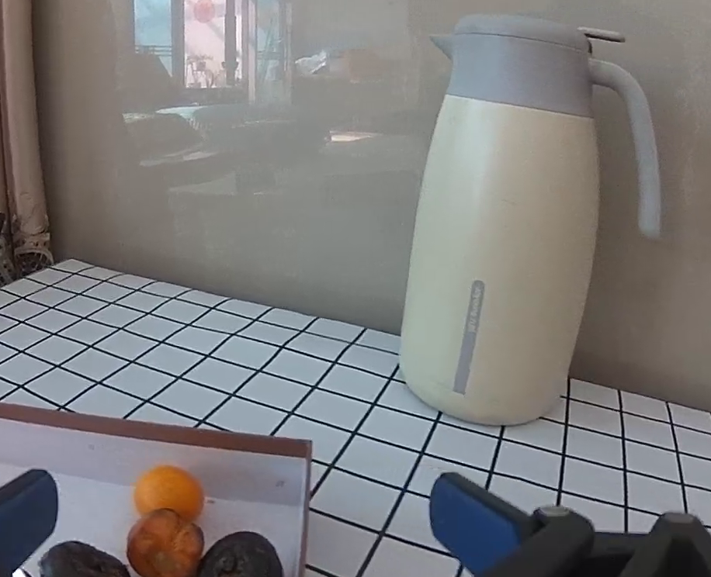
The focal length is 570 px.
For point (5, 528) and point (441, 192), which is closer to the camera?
point (5, 528)

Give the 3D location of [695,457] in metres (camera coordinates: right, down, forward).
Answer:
(0.266, 0.118, 0.374)

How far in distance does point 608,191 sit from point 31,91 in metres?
0.634

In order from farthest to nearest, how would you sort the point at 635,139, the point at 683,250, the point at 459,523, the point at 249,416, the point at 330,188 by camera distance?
the point at 330,188, the point at 683,250, the point at 249,416, the point at 635,139, the point at 459,523

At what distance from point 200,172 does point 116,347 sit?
0.217m

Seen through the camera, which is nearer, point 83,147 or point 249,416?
point 249,416

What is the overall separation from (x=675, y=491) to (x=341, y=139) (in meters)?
0.398

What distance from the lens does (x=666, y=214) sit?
0.434 metres

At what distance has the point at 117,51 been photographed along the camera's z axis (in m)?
0.572

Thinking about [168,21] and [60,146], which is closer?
[168,21]

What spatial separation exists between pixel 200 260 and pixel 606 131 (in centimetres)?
42.7

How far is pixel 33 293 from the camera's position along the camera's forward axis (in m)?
0.540

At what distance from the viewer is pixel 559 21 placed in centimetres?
42.1

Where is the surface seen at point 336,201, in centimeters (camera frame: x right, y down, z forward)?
(-1.6, -8.1, 53.9)

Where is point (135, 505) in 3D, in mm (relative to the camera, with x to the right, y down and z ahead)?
(-109, 110, 263)

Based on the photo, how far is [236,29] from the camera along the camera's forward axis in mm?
520

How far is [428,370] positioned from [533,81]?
0.206 metres

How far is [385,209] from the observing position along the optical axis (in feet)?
1.718

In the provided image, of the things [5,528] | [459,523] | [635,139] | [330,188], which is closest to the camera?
[5,528]

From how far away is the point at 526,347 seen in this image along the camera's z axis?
37.4cm

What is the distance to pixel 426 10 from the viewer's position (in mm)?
457

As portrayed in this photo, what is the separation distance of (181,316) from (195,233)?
121 millimetres

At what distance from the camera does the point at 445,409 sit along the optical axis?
1.322 ft
